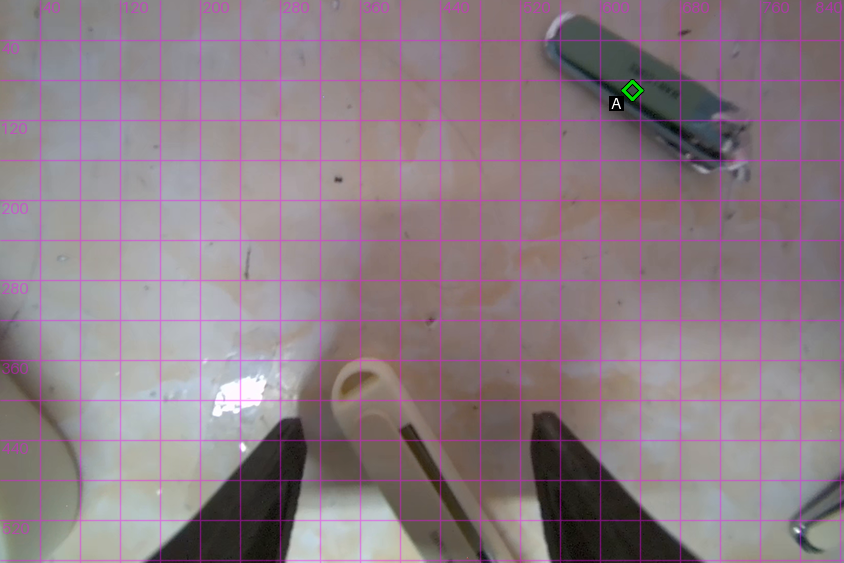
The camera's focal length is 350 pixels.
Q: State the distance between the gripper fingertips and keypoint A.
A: 10.5 centimeters
